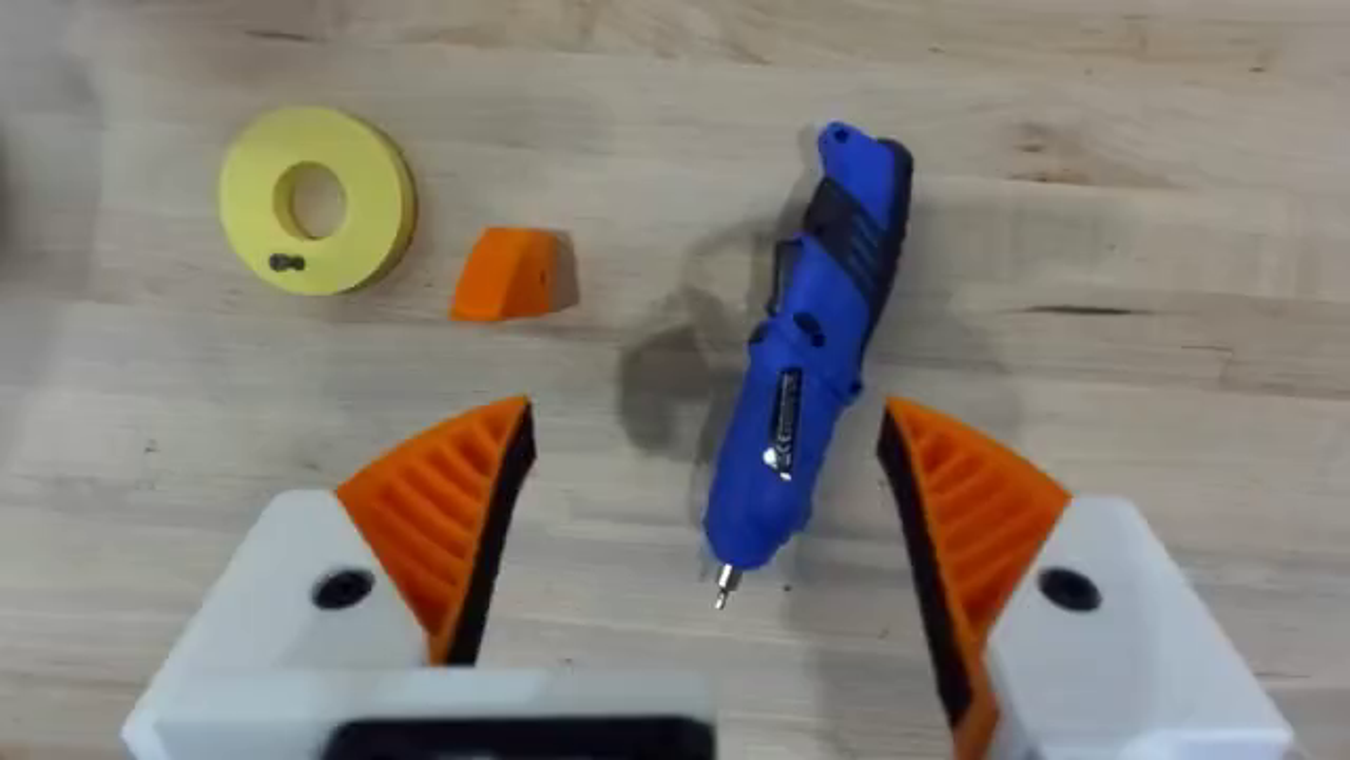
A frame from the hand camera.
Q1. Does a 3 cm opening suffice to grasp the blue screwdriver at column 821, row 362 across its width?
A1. No.

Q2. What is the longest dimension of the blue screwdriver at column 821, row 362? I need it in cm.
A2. 20.4 cm.

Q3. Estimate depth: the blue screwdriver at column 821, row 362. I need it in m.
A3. 0.339 m.

